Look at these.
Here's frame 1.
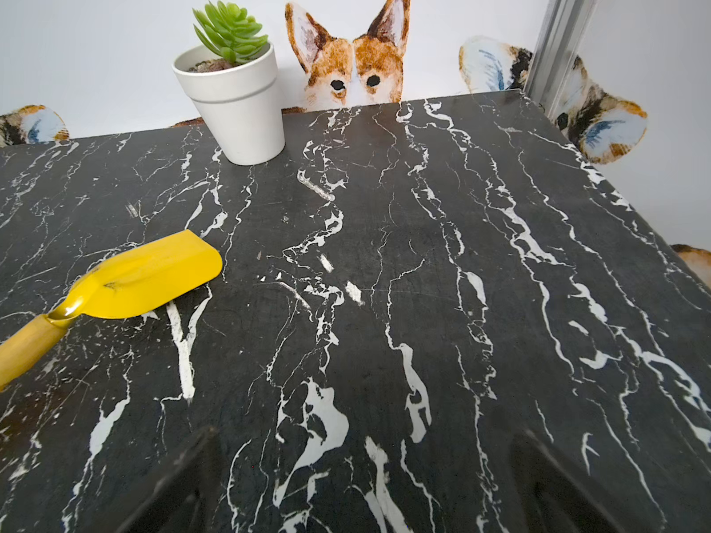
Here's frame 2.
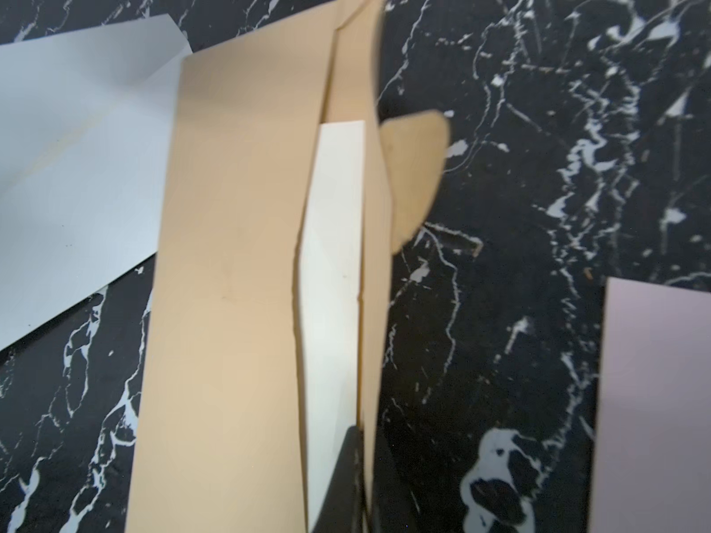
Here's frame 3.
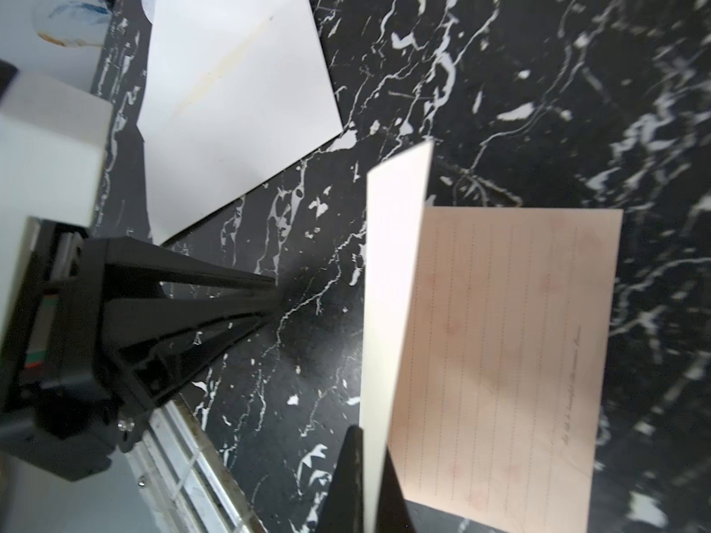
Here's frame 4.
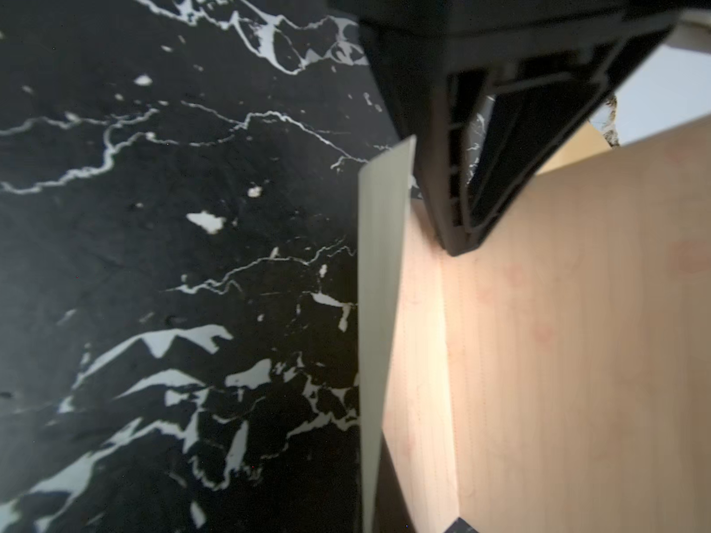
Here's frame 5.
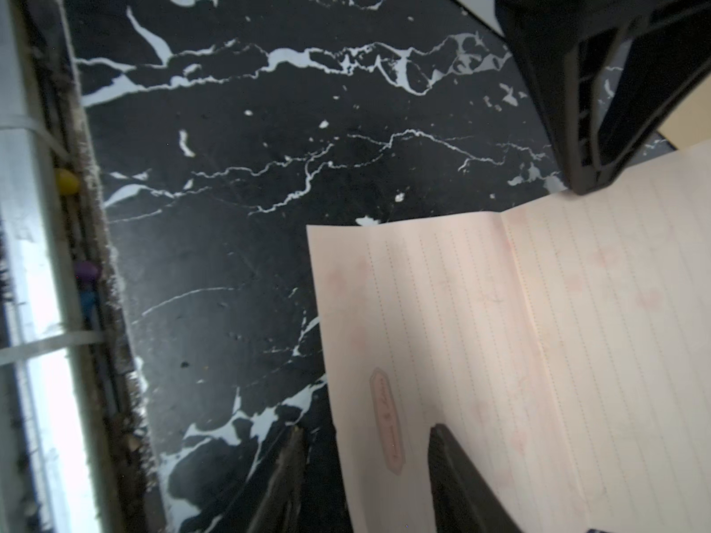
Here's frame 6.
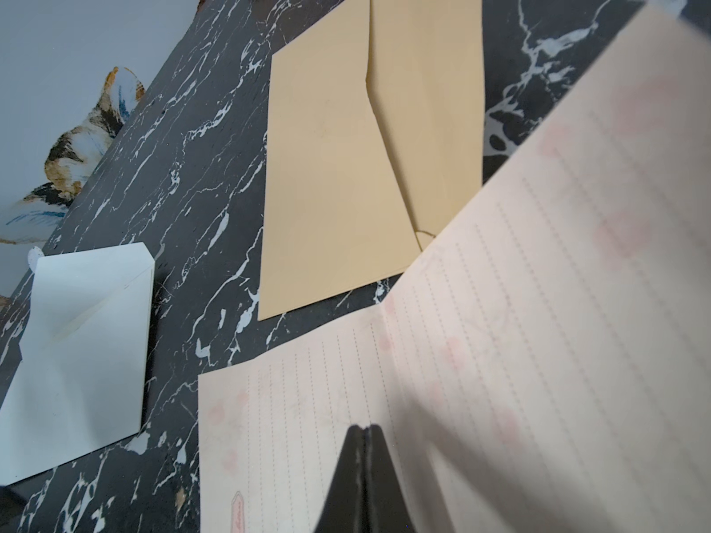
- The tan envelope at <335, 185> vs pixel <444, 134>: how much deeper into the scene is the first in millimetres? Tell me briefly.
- 30 mm.
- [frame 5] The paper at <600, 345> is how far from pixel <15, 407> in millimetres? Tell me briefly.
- roughly 203 mm
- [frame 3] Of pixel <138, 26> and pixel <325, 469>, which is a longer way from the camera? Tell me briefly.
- Pixel <138, 26> sits farther back.
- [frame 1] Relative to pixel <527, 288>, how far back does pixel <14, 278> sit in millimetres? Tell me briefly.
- About 52 mm.
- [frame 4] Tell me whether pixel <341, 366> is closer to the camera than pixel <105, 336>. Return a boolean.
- False
